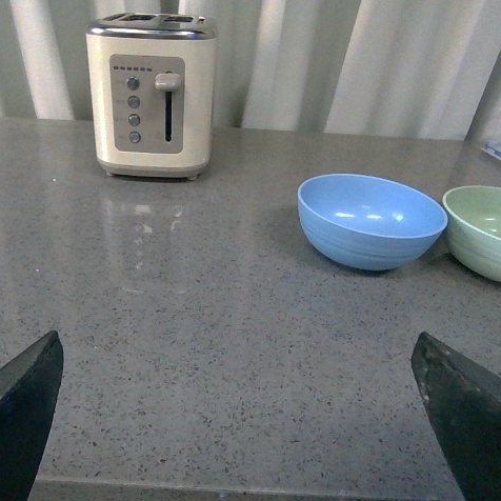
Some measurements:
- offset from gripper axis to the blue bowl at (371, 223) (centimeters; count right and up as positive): [18, -12]
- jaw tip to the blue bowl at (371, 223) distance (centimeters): 39
